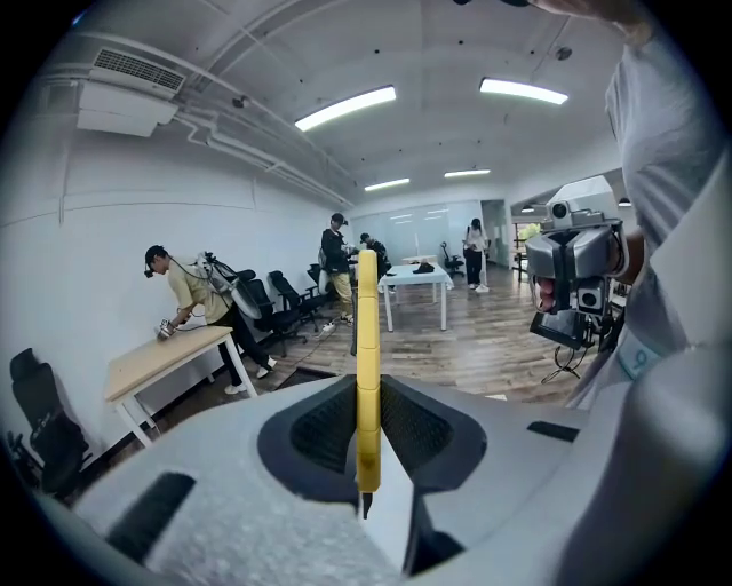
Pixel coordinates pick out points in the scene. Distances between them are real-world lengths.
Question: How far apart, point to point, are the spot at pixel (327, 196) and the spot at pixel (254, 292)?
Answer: 10.6 ft

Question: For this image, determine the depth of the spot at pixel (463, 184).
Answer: 15.4 ft

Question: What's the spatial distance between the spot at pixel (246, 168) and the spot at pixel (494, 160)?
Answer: 22.2 ft

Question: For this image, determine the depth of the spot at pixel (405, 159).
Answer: 14.2 ft

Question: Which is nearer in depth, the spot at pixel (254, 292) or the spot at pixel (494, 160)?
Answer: the spot at pixel (254, 292)

